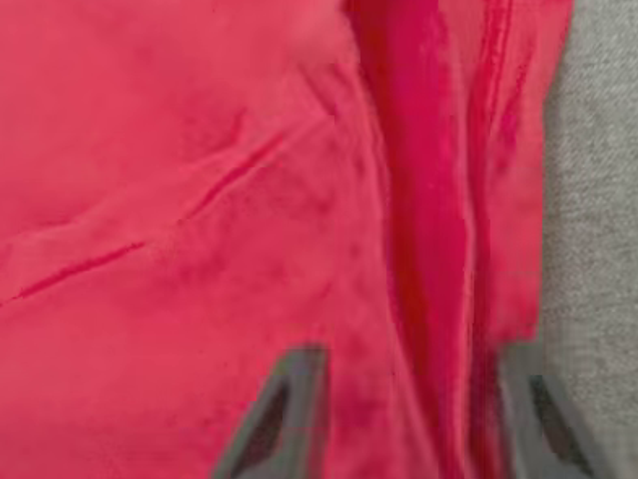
is the camera less than 9 in away from the spot at pixel (x=70, y=218)
yes
Could you estimate how far the spot at pixel (x=161, y=187) is from the camera (inches)? No need to be exact. Reply in plain English.
6 in.
distance from camera to the spot at pixel (x=622, y=265) (inches)? No need to be exact. Reply in plain English.
Estimated at 5 in.
Looking at this photo, what's the depth of the spot at pixel (x=192, y=473) (inches)? No need to be exact. Reply in plain English.
Its depth is about 5 in.
